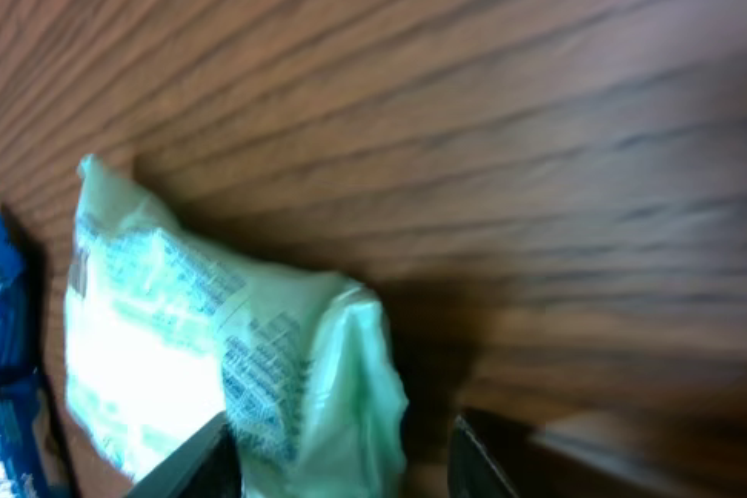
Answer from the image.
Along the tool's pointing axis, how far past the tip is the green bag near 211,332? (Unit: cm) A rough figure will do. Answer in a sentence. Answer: For the fingertips to be even with the green bag near 211,332, the arm must advance 1 cm.
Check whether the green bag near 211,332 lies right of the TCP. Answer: no
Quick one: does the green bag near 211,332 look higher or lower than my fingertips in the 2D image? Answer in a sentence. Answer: The green bag near 211,332 is higher in the 2D image.
